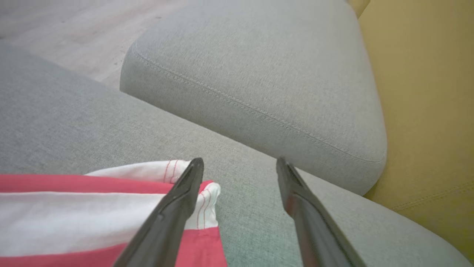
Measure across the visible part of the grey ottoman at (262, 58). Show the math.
True size ≈ 50.5 cm
Endpoints: (167, 17), (382, 111)
Size in pixels = √((382 − 167)² + (111 − 17)²) = 235 px
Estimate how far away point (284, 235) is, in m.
0.16
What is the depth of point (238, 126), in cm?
32.8
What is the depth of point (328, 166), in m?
0.33
